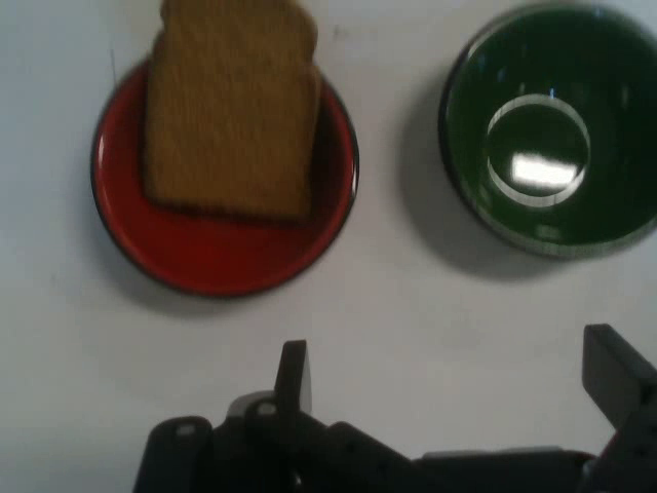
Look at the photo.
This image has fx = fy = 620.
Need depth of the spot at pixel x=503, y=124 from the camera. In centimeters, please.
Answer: 41 centimeters
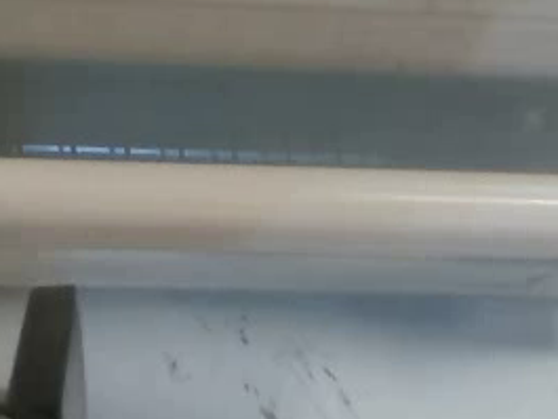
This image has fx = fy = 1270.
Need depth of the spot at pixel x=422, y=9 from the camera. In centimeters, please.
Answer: 30 centimeters
